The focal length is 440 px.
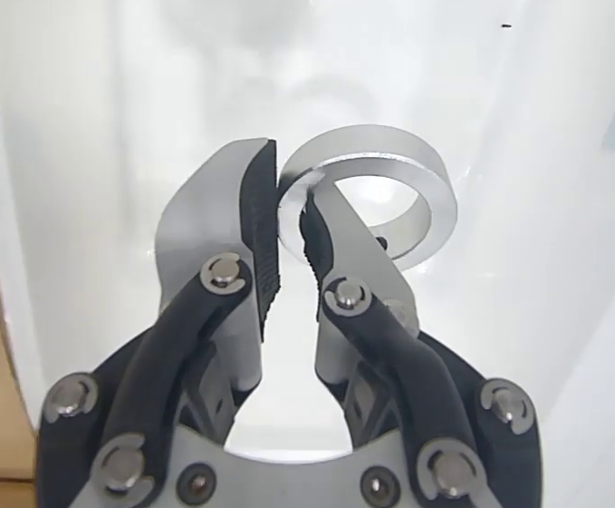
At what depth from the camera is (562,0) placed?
18.1 centimetres

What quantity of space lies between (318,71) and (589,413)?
1.97 m

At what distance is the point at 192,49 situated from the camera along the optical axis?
17.7 cm

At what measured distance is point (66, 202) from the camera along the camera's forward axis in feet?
0.70

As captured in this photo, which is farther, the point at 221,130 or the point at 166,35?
the point at 221,130

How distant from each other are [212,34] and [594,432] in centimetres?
215.2

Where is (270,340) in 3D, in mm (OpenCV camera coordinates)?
(-23, 53, 283)

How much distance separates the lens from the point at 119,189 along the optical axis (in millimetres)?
213

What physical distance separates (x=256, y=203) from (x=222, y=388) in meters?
0.04

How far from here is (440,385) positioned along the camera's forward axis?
78 millimetres

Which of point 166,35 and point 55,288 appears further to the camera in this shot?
point 55,288

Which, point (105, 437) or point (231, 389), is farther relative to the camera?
point (231, 389)

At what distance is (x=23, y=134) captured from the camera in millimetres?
191

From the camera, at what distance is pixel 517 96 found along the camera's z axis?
20.7 centimetres

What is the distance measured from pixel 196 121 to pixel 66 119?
0.06 metres

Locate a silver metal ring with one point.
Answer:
(369, 192)

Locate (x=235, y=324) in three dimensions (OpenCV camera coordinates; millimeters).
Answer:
(-14, 14, 89)

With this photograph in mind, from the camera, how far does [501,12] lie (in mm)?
182
